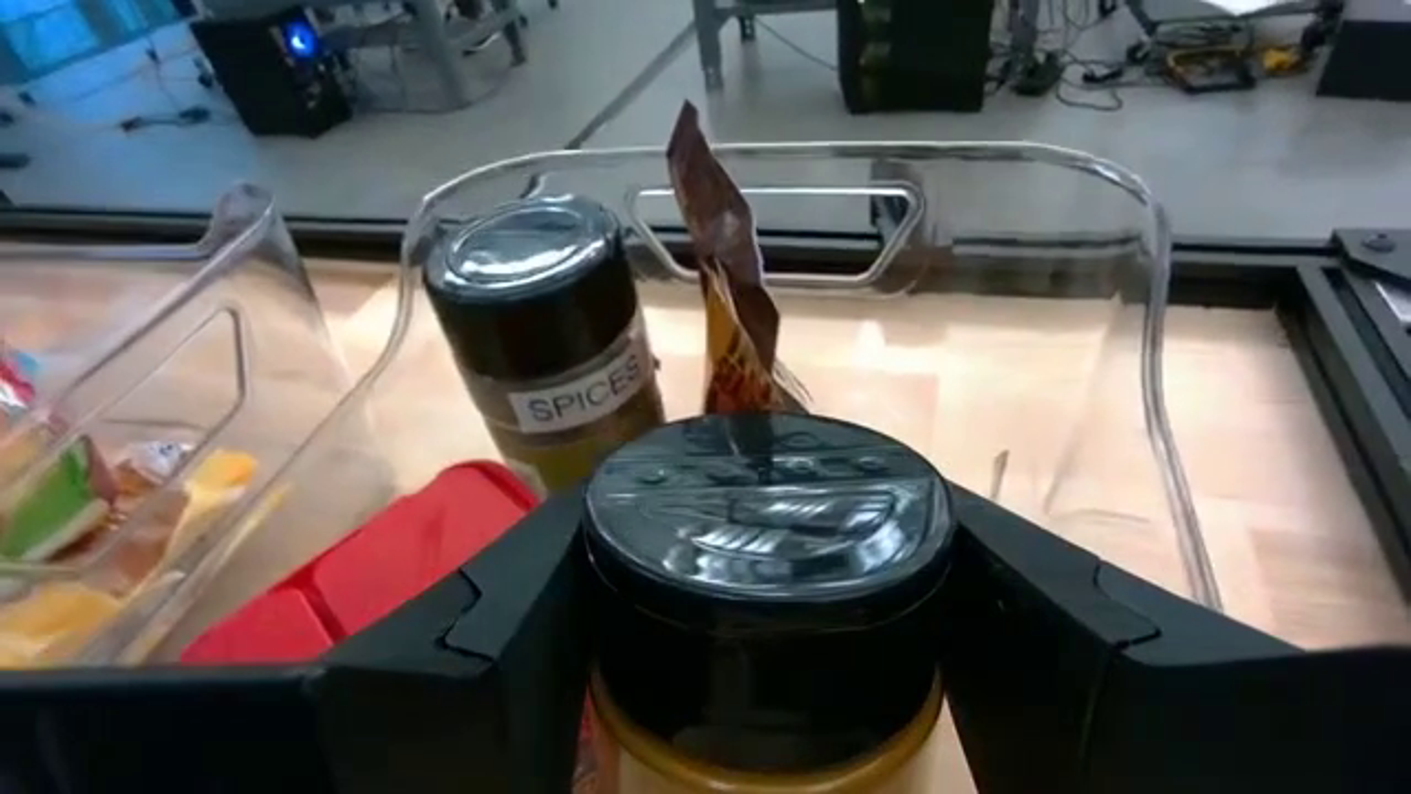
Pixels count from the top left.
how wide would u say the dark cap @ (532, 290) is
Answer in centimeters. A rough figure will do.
4
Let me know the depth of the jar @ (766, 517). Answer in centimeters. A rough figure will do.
8
